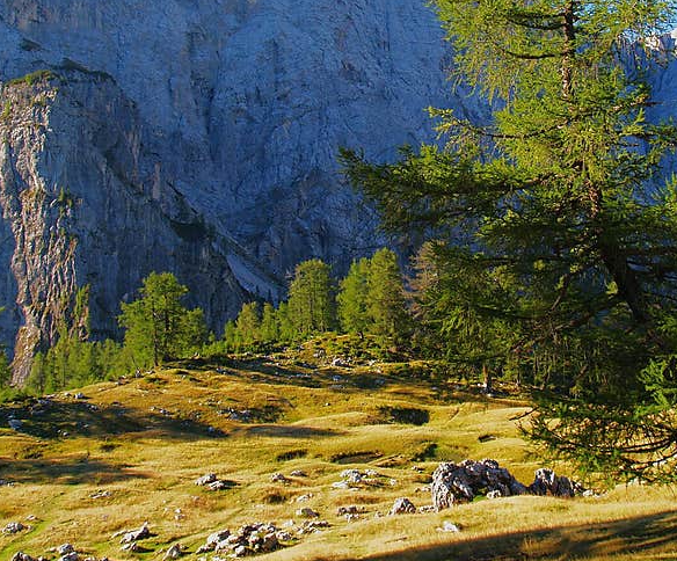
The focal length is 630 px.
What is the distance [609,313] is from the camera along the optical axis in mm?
13221

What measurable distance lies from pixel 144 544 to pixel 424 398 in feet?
142

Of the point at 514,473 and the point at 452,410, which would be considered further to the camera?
the point at 452,410

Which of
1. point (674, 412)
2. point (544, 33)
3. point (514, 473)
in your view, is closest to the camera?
point (674, 412)

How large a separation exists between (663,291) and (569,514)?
8.67 meters

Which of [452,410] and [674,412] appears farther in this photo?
[452,410]

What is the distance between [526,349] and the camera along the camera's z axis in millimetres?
12345

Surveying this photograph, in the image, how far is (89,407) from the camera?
187ft

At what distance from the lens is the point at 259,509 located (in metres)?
30.2

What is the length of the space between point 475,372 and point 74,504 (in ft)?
91.4

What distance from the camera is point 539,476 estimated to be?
27161 mm

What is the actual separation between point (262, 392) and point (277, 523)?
3807cm

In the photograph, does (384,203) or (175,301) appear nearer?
(384,203)

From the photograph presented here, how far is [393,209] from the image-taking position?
40.9ft

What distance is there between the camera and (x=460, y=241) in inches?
516

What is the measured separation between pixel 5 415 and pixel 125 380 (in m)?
14.4

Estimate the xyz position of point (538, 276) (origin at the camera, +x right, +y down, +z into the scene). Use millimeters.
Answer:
(4103, -86, 12572)

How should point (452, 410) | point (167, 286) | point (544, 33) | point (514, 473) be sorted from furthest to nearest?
1. point (167, 286)
2. point (452, 410)
3. point (514, 473)
4. point (544, 33)

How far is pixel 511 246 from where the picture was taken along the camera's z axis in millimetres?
12260

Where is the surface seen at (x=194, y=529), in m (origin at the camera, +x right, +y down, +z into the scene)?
(-5.96, 10.37, 27.93)

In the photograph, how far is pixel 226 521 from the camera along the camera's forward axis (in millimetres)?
28752

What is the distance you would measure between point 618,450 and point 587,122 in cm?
586

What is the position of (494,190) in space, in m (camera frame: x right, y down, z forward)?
(3.12, -1.79, 12.19)
